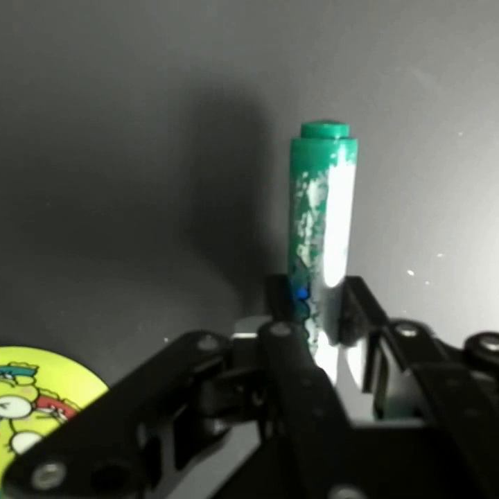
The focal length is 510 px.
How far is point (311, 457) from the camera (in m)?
0.077
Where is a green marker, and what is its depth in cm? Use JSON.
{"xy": [323, 147], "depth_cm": 14.2}
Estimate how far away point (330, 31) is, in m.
0.166
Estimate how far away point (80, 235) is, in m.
0.173
